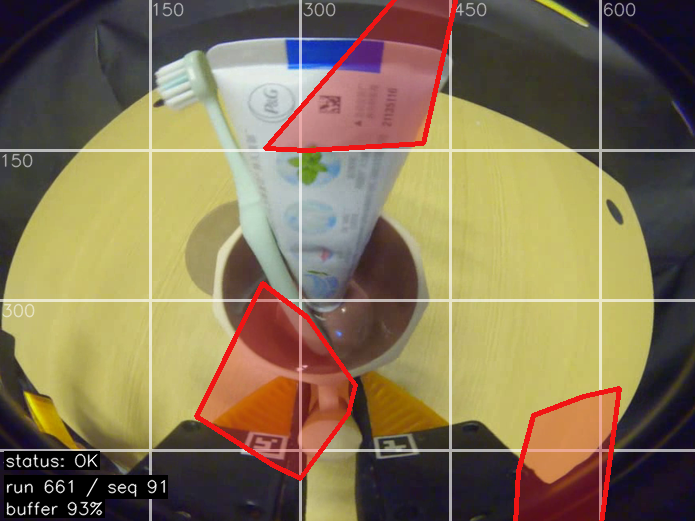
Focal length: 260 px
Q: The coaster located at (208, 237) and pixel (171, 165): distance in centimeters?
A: 14.5
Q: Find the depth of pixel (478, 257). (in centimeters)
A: 20.4
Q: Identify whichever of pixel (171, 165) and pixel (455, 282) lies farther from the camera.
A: pixel (171, 165)
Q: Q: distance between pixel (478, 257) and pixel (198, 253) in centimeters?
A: 24.3
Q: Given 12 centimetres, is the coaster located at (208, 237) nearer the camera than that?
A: No.
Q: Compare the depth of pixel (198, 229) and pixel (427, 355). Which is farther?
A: pixel (198, 229)
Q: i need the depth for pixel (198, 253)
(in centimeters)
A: 19.2
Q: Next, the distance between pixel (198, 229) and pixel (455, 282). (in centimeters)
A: 22.7
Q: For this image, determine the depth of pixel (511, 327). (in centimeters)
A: 18.1
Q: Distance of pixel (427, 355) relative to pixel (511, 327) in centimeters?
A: 8.3
